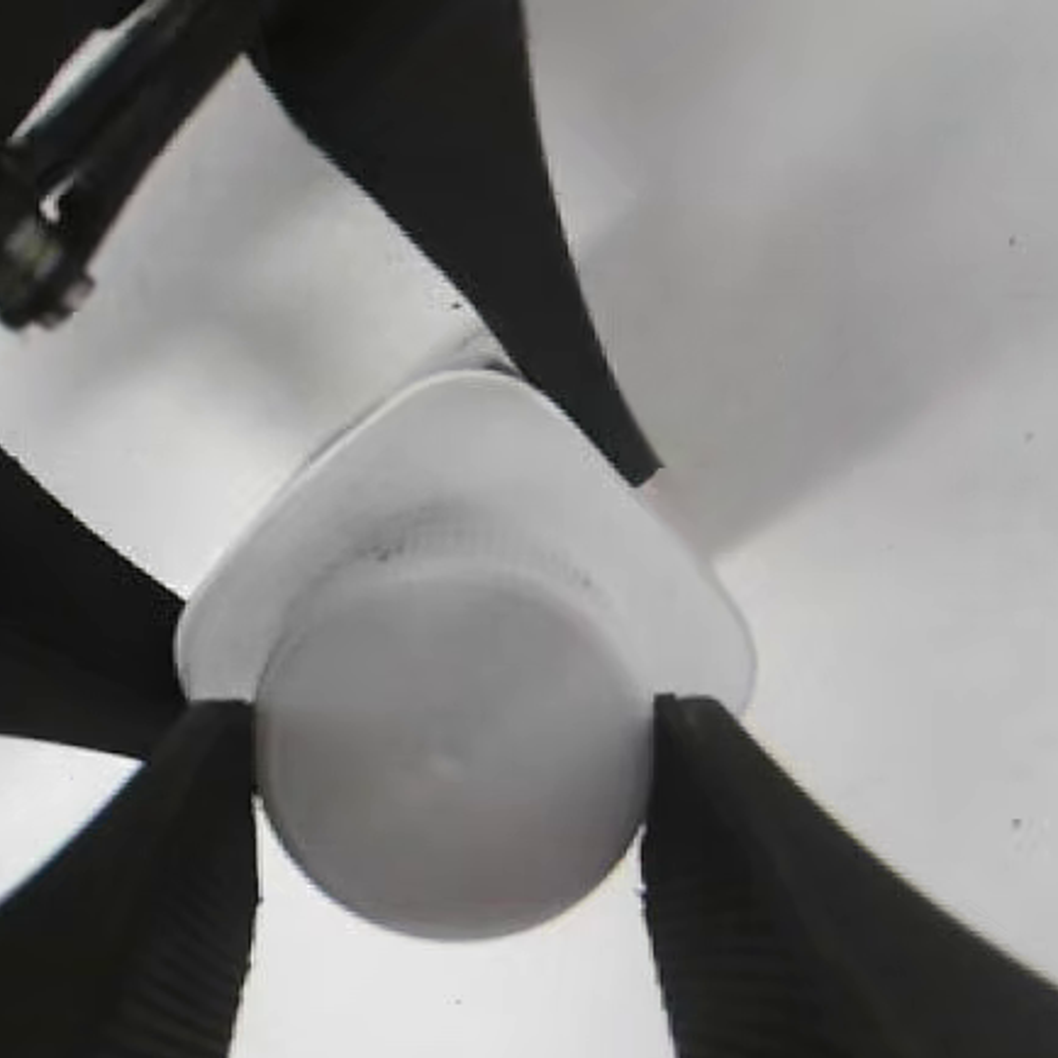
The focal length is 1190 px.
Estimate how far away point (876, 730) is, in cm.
23.5
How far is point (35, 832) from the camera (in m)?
0.26
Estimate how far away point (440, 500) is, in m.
0.14
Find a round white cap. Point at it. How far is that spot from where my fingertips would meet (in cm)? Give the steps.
Where the fingertips would meet: at (457, 791), depth ≈ 12.1 cm
Round white cap: at (444, 752), depth ≈ 11.6 cm
Ahead = object depth - fingertip depth = 11.6 - 12.1 = -0.5 cm
Right of the fingertips ≈ -0.1 cm
Down from the fingertips ≈ -0.5 cm
Distance = √(ahead² + right² + down²) = √((-0.5)² + (-0.1)² + (-0.5)²) = 0.7 cm
